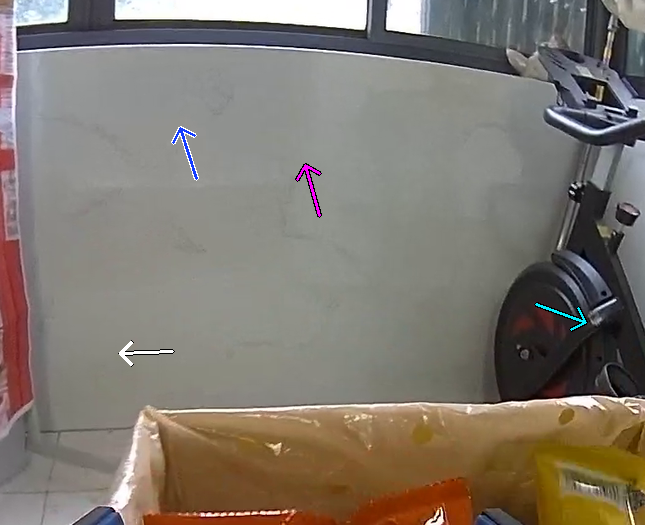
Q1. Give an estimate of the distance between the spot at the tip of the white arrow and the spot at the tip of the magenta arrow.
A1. 0.62 metres

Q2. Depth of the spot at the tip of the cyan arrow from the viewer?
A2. 1.21 metres

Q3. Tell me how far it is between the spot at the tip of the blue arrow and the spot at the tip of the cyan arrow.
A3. 0.95 metres

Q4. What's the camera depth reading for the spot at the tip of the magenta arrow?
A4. 1.46 metres

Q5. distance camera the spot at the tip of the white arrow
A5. 1.43 metres

